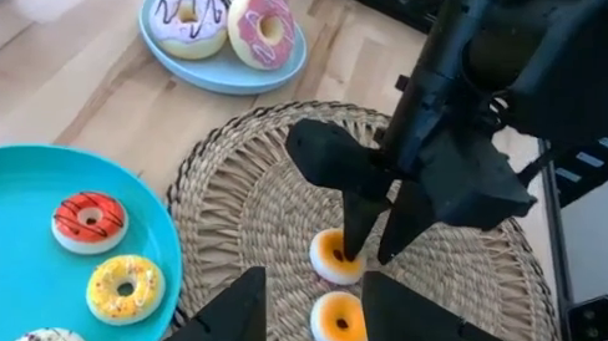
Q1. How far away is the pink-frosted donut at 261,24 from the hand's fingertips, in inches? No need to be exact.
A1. About 16 in.

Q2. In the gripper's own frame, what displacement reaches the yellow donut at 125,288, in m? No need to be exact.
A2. Left 0.12 m, down 0.08 m, forward 0.15 m.

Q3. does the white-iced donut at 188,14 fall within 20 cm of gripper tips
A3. No.

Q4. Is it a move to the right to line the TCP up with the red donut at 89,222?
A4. No.

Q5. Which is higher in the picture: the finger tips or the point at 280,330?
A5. The finger tips.

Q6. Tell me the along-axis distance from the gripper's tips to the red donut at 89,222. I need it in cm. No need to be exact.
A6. About 17 cm.

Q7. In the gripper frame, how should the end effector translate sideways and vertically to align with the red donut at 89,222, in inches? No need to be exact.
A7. Left 6 in, down 2 in.

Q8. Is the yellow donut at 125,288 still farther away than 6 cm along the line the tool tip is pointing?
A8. Yes.

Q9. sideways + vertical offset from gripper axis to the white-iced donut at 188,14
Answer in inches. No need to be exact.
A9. Left 4 in, up 4 in.

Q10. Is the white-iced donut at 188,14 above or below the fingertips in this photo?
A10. Above.

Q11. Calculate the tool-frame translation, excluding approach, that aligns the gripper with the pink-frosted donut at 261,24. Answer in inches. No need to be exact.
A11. Left 1 in, up 4 in.

